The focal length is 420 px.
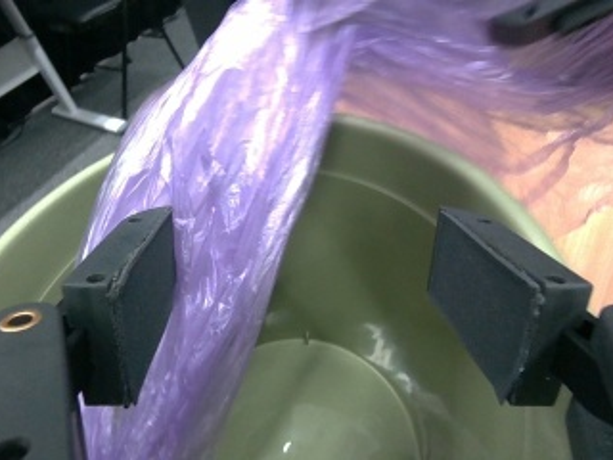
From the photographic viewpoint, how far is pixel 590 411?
7.0cm

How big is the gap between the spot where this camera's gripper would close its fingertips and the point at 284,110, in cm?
4.3

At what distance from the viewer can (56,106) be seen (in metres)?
1.908

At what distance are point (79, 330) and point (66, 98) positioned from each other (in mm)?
2143

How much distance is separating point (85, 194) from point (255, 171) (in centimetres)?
12.2

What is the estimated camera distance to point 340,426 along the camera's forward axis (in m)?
0.288

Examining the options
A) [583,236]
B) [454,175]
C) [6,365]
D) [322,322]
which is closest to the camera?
[6,365]

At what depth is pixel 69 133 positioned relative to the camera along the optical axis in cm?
178.5

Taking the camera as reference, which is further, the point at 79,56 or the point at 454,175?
the point at 79,56

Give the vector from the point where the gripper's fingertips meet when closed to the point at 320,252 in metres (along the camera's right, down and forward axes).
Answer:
(0.009, 0.006, 0.153)

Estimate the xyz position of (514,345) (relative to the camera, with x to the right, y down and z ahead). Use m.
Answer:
(0.037, 0.021, 0.078)

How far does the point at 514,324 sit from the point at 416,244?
138mm

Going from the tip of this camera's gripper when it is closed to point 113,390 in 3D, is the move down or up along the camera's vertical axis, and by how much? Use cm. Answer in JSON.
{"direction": "down", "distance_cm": 1.9}

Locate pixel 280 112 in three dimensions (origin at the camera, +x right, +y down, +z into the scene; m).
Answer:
(-0.008, -0.034, 0.118)

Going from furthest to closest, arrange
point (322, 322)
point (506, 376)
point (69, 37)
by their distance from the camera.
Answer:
1. point (69, 37)
2. point (322, 322)
3. point (506, 376)

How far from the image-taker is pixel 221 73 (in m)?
0.118

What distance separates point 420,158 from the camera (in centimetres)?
18.4

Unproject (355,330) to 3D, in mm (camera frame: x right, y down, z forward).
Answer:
(34, 72, 300)

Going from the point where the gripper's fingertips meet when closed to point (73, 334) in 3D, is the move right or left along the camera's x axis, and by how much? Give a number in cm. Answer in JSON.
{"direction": "left", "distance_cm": 3.7}

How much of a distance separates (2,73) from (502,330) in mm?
2127

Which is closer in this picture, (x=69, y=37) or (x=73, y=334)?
(x=73, y=334)

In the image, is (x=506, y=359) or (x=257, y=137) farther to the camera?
(x=257, y=137)

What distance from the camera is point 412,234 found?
212 mm

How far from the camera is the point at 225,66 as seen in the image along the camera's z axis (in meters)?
0.119

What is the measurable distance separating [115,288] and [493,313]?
0.070m

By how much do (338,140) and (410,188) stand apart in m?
0.043

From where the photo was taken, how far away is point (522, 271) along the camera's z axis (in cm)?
7.8
